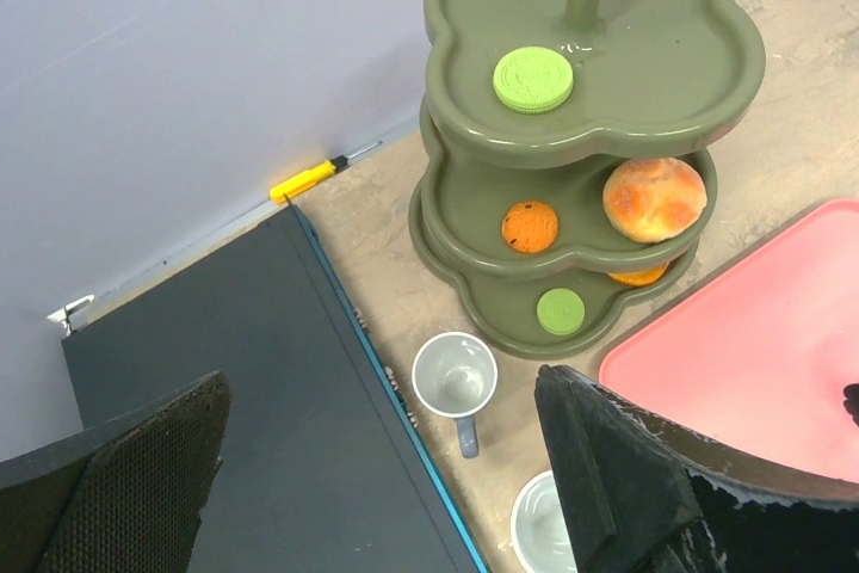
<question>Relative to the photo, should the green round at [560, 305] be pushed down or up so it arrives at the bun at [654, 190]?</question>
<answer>Up.</answer>
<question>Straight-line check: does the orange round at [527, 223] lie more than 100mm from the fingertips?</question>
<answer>Yes.</answer>
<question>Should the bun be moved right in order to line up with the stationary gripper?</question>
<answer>No.</answer>
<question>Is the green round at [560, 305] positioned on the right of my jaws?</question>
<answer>Yes.</answer>
